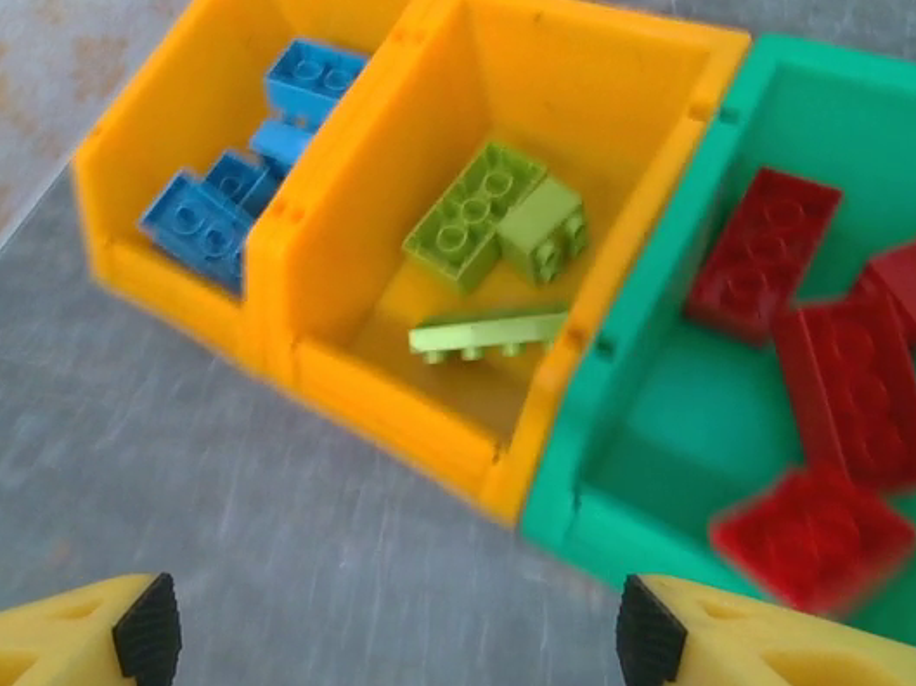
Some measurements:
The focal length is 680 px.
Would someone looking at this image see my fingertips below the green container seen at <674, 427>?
yep
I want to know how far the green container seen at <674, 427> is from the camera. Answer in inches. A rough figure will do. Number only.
10
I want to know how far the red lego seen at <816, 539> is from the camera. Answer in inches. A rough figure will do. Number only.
8
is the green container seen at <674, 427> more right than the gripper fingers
yep
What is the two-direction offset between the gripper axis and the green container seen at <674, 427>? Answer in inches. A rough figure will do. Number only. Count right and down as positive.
[4, 3]
